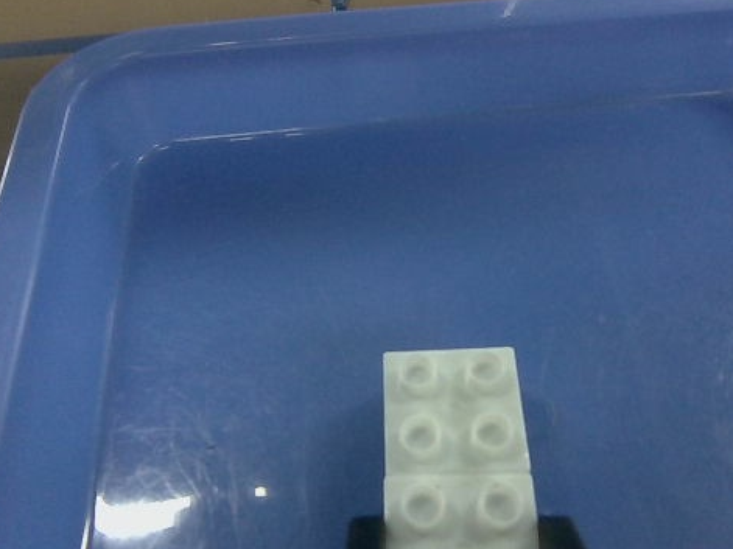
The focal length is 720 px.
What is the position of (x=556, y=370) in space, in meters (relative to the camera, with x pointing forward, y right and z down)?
(0.193, 0.052, 0.026)

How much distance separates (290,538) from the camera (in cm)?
17.1

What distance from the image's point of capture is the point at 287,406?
7.58 inches

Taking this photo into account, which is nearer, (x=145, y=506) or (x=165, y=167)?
(x=145, y=506)

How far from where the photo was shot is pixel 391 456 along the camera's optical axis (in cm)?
16.0

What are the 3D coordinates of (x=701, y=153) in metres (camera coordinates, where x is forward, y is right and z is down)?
(0.239, 0.112, -0.041)

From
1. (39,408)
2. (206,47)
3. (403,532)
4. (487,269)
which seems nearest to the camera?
(403,532)

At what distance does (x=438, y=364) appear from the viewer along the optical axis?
0.174 m

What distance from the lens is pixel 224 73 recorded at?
0.244 metres

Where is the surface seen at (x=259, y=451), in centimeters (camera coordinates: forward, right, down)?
(18.5, -2.7, 4.5)

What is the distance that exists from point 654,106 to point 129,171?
0.182 metres

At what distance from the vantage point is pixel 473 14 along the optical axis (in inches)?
9.47

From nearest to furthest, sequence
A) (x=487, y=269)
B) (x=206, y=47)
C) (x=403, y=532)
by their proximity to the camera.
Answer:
(x=403, y=532), (x=487, y=269), (x=206, y=47)

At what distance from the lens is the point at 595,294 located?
0.680ft

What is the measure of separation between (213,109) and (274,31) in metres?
0.033

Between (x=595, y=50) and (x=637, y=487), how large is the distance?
0.148 metres

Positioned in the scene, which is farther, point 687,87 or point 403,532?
point 687,87

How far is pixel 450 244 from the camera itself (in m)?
0.222

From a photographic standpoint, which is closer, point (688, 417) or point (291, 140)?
point (688, 417)

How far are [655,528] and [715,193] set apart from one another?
0.376ft

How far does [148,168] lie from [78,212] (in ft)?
0.134

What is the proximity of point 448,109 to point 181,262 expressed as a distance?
106 mm

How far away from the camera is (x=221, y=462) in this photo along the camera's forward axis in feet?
0.604
